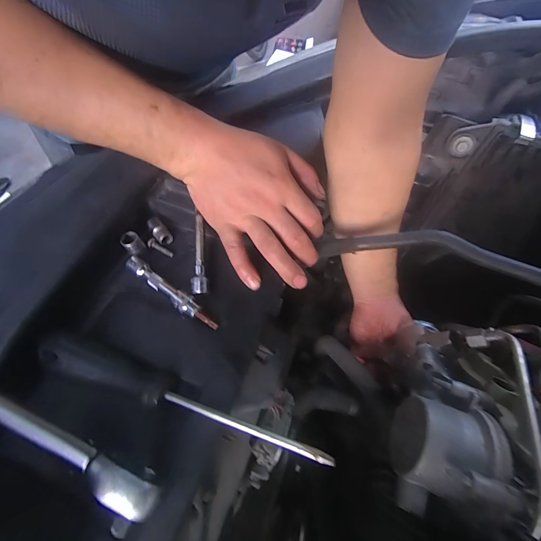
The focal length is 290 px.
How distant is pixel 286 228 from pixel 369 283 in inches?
6.70

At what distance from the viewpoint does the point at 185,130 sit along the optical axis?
24.2cm

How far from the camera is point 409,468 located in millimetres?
229

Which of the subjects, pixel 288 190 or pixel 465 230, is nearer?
pixel 288 190

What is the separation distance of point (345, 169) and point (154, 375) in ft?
0.814

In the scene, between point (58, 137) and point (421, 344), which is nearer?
point (421, 344)

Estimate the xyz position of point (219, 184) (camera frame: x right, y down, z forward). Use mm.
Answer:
(-44, -75, 253)

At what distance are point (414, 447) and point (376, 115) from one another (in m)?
0.276

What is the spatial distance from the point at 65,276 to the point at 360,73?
29.4cm

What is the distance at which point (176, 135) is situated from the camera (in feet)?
0.791

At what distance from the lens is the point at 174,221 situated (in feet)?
1.023

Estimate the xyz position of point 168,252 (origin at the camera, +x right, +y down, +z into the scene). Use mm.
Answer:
(-102, -18, 291)

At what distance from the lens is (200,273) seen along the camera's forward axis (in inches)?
10.48

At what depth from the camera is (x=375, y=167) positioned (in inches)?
11.04

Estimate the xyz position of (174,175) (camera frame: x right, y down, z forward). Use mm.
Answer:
(-87, -86, 263)

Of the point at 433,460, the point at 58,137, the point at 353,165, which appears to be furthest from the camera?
the point at 58,137

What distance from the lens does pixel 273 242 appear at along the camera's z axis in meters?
0.245

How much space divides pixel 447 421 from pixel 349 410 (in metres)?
0.145

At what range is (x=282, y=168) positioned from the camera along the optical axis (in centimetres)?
24.8

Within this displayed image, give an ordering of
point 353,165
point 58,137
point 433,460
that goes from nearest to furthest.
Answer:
point 433,460, point 353,165, point 58,137

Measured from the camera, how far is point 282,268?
0.251 m

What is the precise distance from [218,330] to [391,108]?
23.7 centimetres

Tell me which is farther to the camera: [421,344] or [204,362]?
[421,344]
